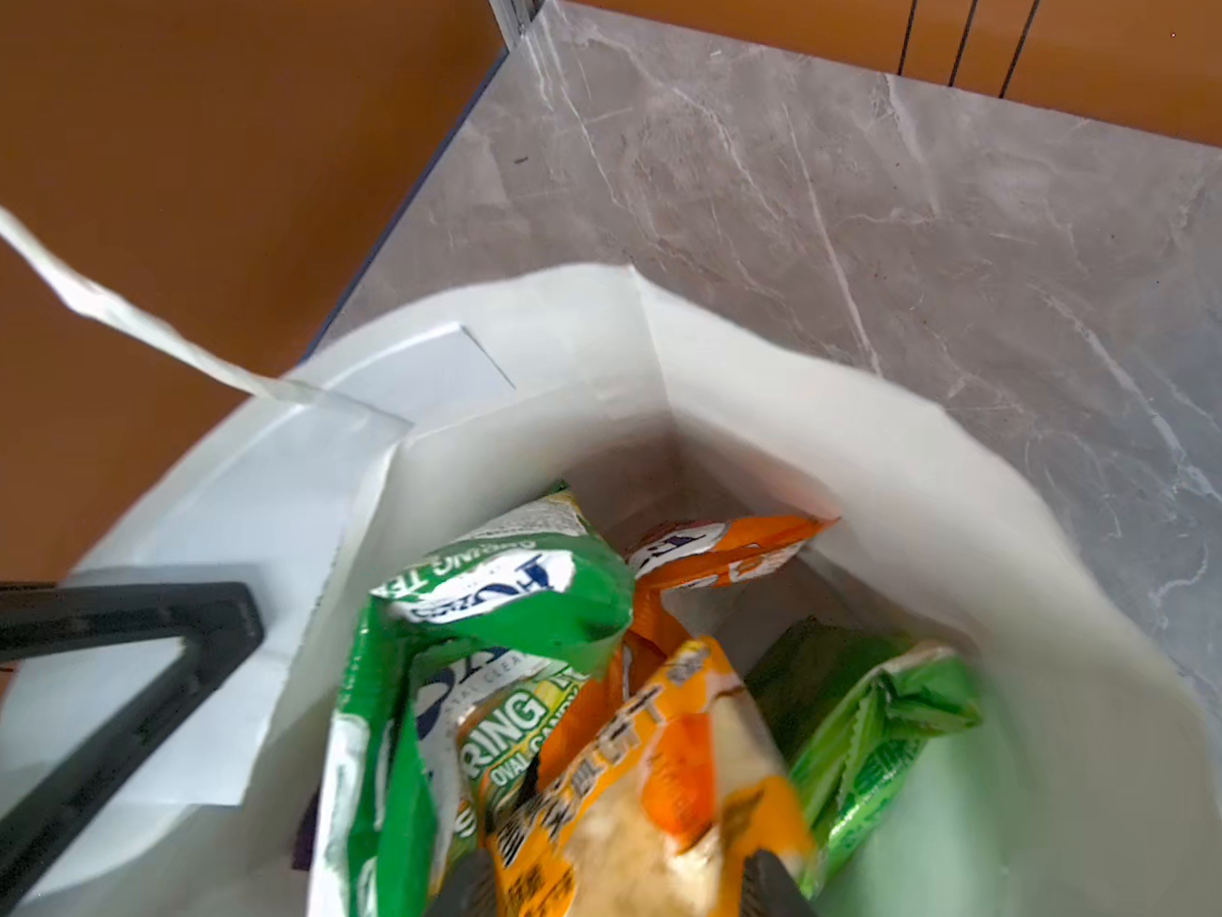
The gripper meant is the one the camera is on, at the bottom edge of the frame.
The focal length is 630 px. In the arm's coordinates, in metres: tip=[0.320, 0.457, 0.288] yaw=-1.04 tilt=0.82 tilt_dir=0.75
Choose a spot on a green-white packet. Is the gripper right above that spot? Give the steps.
Green-white packet: at (409, 759)
Going straight down, the gripper lands at: (663, 854)
Error right in the picture: about -0.051 m
Error up in the picture: about 0.017 m
Picture right, in the arm's axes = (cos(yaw), sin(yaw)) = (cos(-1.04), sin(-1.04)) = (0.506, -0.862)
Picture up, in the arm's axes = (-sin(yaw), cos(yaw)) = (0.862, 0.506)
Move = error right * picture right + error up * picture up = -0.051 * (0.506, -0.862) + 0.017 * (0.862, 0.506) = (-0.011, 0.053) m
New position = tip + move = (0.320, 0.457) + (-0.011, 0.053) = (0.309, 0.510) m
Length of the move = sqrt((-0.011)^2 + 0.053^2) = 0.054 m
Lined up (within 0.02 m)? 0.054 >= 0.02, so no
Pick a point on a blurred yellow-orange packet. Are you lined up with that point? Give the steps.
Blurred yellow-orange packet: at (642, 903)
Going straight down, the gripper lands at: (663, 854)
Error right in the picture: about -0.004 m
Error up in the picture: about -0.008 m
Picture right, in the arm's axes = (cos(yaw), sin(yaw)) = (cos(-1.04), sin(-1.04)) = (0.506, -0.862)
Picture up, in the arm's axes = (-sin(yaw), cos(yaw)) = (0.862, 0.506)
Move = error right * picture right + error up * picture up = -0.004 * (0.506, -0.862) + (-0.008) * (0.862, 0.506) = (-0.009, -0.001) m
New position = tip + move = (0.320, 0.457) + (-0.009, -0.001) = (0.311, 0.456) m
Length of the move = sqrt((-0.009)^2 + (-0.001)^2) = 0.009 m
Lined up (within 0.02 m)? 0.009 < 0.02, so yes
